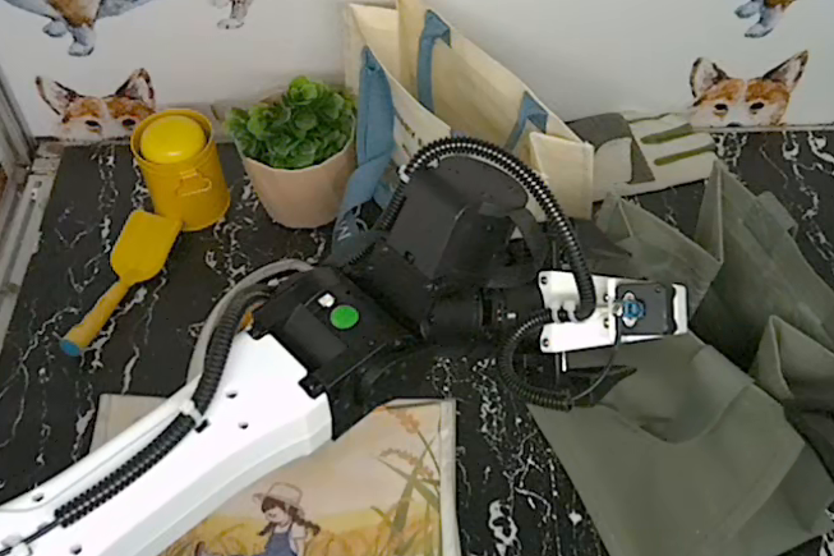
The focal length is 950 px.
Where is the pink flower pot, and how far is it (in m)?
(284, 193), 1.077 m
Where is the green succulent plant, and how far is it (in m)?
(308, 123), 1.050 m
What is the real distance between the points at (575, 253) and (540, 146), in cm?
38.6
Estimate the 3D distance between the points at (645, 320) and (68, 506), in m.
0.325
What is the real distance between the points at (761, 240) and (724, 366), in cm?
16.1
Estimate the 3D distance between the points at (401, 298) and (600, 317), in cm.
12.4
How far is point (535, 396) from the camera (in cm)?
65.8
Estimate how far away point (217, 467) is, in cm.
46.5
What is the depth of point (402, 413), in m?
0.938
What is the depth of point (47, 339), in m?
1.050
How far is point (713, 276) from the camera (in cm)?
78.1
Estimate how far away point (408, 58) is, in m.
1.069
